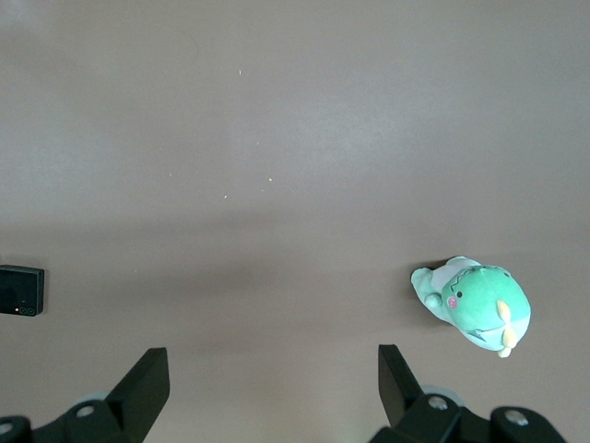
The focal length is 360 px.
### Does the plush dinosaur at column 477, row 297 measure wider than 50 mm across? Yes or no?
yes

